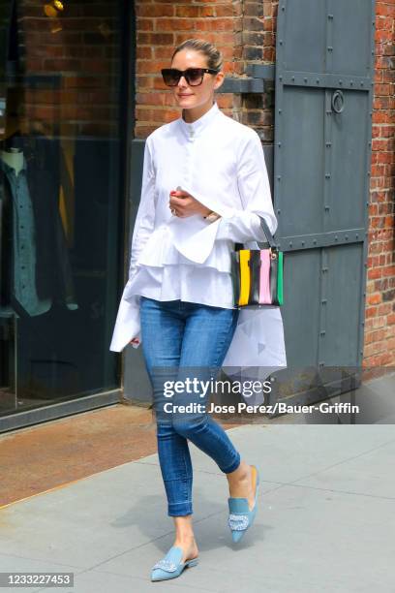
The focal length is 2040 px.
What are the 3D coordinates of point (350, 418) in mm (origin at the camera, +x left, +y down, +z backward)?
(-957, 758, -12710)

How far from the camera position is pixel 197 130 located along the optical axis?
7967 millimetres

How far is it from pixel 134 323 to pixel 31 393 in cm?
373

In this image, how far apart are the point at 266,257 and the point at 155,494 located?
6.80 feet

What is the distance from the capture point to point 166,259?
311 inches

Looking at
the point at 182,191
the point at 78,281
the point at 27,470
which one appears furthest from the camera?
the point at 78,281

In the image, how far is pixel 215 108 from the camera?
8046 millimetres

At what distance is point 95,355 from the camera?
12.4 meters

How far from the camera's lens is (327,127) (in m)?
12.7

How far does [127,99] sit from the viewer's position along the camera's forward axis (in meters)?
12.3

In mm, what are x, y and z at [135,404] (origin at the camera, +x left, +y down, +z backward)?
(383, 663, -12503)

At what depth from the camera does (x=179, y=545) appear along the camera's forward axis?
26.2 ft

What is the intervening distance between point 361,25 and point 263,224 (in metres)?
5.52

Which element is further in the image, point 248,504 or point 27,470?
point 27,470

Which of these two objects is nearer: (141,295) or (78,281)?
(141,295)

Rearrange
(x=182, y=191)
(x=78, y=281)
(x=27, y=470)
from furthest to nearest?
1. (x=78, y=281)
2. (x=27, y=470)
3. (x=182, y=191)

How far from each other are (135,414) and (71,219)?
1237 millimetres

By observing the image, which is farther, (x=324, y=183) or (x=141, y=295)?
(x=324, y=183)

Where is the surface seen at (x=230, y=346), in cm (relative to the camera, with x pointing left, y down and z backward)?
(-13, 20, -822)

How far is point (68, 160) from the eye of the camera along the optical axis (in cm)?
1194

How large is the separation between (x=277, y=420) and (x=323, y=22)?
2.45 metres

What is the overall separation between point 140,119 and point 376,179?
93.2 inches

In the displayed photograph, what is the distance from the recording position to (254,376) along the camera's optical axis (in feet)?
27.3
